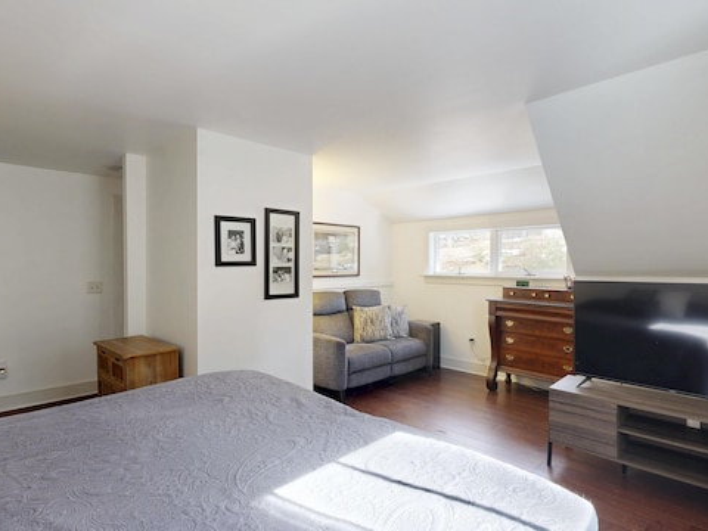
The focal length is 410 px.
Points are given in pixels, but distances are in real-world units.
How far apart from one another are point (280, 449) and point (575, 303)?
231 cm

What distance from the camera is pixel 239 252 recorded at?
10.1 ft

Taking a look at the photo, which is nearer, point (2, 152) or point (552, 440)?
point (552, 440)

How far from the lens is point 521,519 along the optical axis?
0.94 metres

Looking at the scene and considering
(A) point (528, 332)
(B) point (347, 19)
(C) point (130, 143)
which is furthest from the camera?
(A) point (528, 332)

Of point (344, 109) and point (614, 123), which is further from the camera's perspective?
point (344, 109)

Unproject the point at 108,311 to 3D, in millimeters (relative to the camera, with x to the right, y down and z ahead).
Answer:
(-2454, 471, 4327)

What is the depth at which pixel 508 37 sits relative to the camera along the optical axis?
5.15 ft

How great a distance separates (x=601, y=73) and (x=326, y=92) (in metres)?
1.35

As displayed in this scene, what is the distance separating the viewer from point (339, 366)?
3886 millimetres

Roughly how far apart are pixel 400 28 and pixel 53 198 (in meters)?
3.92

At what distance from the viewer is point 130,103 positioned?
242 cm

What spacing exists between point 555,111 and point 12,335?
470cm

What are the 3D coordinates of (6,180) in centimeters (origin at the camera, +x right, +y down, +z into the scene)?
(-304, -75, 386)

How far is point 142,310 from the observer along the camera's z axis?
3584 mm

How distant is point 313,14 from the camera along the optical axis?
149cm

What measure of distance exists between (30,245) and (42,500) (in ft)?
11.9

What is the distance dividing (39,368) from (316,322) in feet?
8.35

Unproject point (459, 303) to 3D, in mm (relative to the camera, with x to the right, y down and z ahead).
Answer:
(1348, 477, 5029)

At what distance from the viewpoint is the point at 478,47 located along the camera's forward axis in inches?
65.4

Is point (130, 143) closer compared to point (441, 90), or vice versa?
point (441, 90)

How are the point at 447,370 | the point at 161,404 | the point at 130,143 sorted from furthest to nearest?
the point at 447,370 → the point at 130,143 → the point at 161,404

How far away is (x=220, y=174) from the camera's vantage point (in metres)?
2.98
